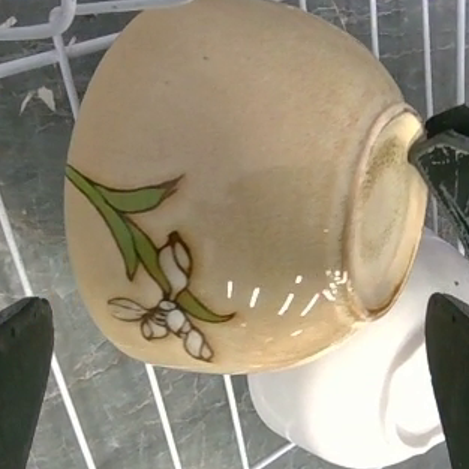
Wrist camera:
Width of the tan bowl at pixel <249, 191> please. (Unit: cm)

My estimate is 10 cm.

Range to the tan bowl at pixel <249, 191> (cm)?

Estimated at 15 cm.

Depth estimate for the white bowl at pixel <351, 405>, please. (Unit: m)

Estimated at 0.23 m.

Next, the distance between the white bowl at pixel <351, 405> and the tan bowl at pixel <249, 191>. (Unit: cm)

~11 cm

